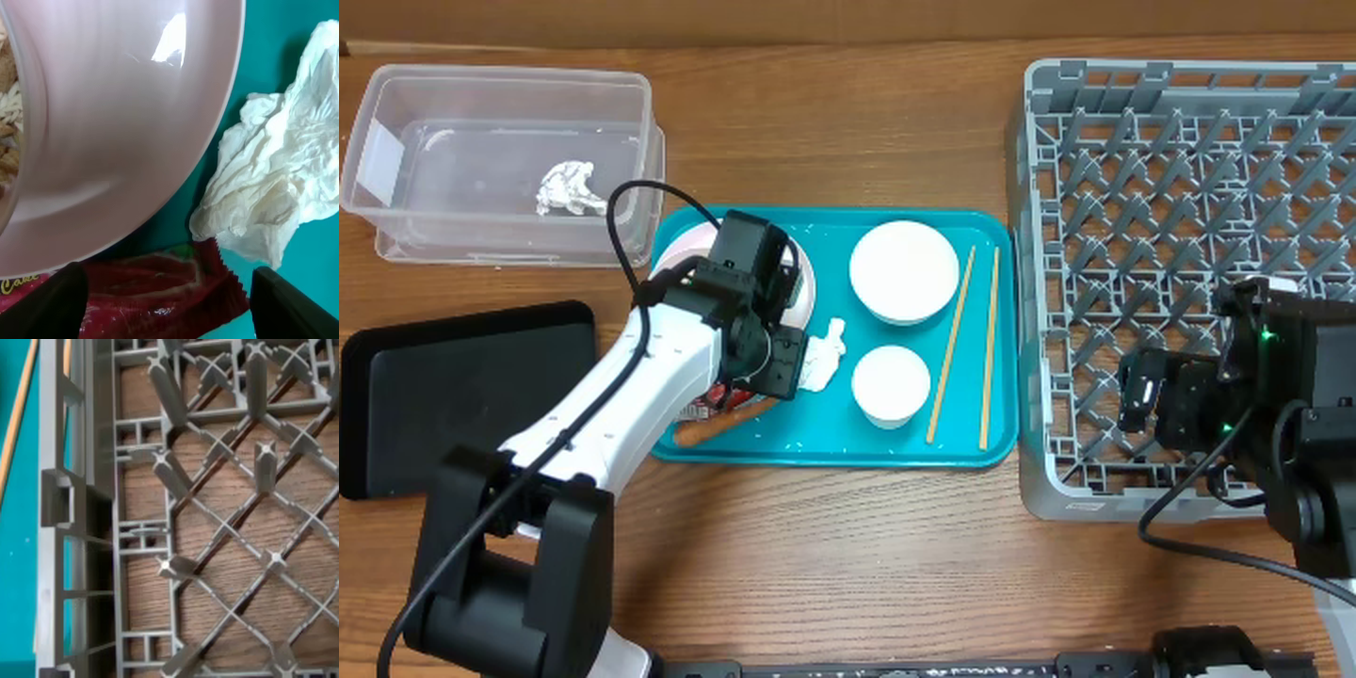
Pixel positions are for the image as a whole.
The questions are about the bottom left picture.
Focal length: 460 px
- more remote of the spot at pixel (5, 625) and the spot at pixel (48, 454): the spot at pixel (5, 625)
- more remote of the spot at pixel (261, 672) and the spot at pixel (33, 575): the spot at pixel (33, 575)
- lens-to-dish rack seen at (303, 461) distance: 30 centimeters
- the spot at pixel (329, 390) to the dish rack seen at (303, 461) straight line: 5 centimeters
